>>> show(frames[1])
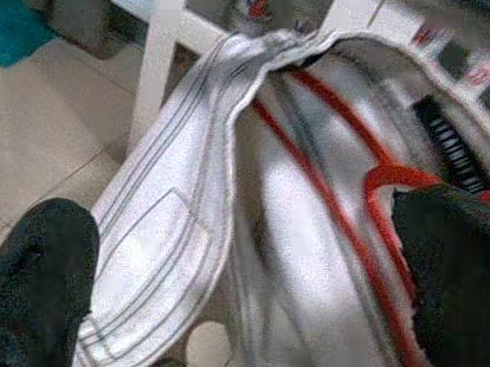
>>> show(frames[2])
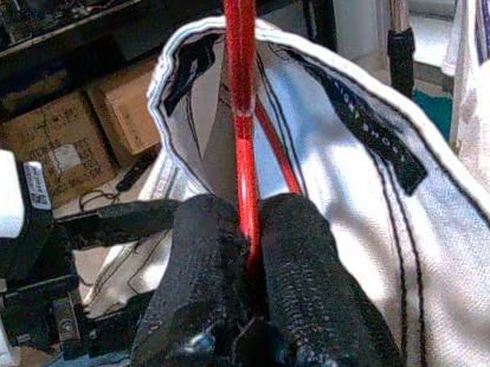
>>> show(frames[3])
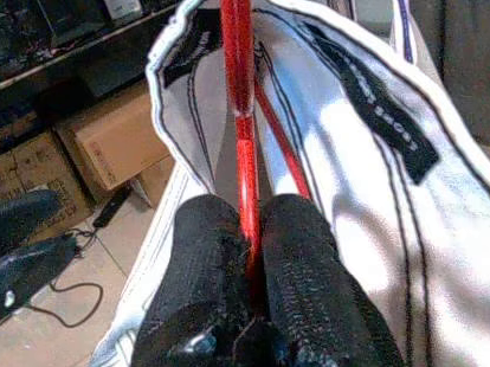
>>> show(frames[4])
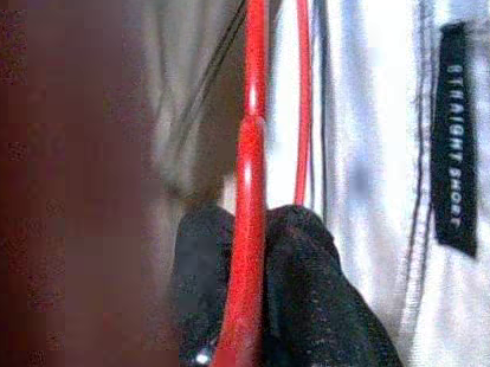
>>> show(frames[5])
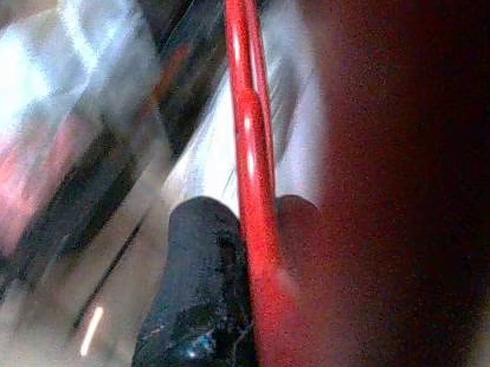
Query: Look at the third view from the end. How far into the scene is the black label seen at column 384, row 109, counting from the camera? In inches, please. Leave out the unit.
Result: 4.0
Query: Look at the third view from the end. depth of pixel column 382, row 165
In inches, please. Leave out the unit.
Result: 4.3
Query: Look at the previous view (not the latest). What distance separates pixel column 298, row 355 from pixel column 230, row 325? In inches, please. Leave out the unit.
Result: 0.4
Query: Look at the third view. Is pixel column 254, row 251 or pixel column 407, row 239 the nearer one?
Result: pixel column 254, row 251
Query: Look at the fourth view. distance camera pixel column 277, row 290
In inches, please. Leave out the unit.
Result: 2.6
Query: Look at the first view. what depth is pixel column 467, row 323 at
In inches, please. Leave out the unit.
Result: 3.2
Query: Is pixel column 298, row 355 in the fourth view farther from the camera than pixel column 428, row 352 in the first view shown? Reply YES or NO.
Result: NO
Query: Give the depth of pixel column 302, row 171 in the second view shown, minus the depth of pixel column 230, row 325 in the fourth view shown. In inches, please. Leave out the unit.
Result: 3.0
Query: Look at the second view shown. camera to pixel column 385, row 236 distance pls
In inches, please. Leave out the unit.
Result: 4.8
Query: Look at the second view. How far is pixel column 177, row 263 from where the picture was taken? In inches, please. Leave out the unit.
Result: 2.9
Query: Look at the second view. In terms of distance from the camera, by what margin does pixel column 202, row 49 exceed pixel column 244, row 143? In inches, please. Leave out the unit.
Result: 1.4
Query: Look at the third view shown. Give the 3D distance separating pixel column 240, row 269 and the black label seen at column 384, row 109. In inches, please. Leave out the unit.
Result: 2.0
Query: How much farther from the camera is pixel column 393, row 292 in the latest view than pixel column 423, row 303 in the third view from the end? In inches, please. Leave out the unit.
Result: 0.9
